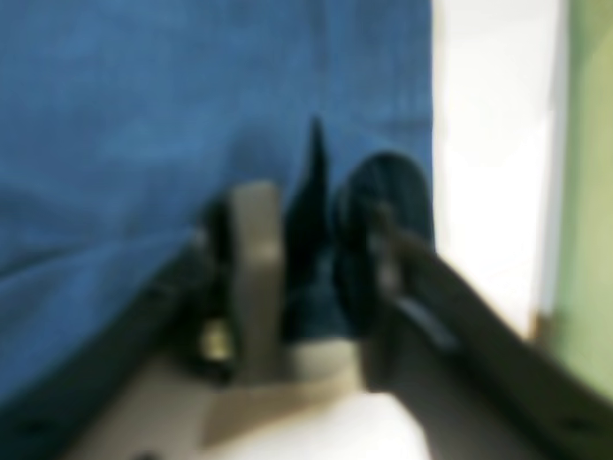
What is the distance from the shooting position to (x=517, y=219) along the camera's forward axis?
0.601 ft

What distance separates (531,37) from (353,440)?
18.1cm

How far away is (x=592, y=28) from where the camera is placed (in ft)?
0.691

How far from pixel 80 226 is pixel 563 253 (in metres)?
0.169

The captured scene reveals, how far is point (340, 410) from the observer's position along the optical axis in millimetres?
161

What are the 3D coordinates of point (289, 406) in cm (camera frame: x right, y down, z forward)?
(-0.6, 6.0, 16.1)

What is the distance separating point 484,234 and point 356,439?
8.8cm

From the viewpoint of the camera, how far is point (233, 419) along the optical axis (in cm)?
16.0

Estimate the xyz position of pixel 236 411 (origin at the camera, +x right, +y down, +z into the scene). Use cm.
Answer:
(-2.4, 6.2, 16.1)

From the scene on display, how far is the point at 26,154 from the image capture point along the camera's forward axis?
17.0 centimetres

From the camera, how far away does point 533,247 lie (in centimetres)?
17.9

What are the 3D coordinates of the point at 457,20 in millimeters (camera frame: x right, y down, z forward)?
(66, -91, 217)

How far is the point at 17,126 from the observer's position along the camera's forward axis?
175 millimetres

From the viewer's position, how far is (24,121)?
0.176 m

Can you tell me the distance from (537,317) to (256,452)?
0.354ft

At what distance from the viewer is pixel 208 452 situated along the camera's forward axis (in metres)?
0.157

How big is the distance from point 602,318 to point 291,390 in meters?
0.111

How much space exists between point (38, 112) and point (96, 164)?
0.033 meters
